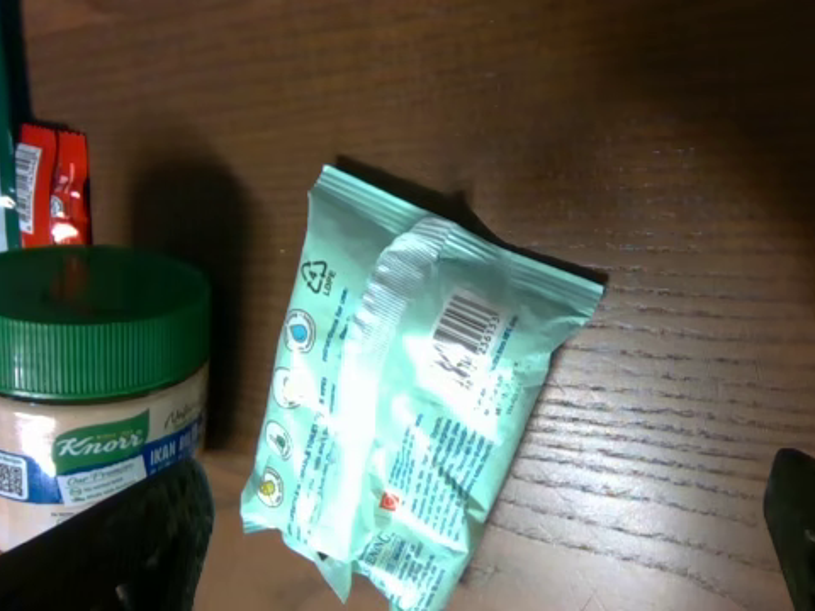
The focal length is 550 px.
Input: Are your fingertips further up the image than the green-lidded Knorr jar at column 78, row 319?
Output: No.
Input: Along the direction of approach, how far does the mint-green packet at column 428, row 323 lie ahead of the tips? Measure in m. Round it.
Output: 0.06 m.
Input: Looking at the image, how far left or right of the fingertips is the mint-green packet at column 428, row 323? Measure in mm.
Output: Close to 13 mm to the left.
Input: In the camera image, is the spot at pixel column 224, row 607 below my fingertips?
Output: Yes.
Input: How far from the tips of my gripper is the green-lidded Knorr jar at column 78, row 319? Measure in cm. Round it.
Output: 12 cm from the fingertips.
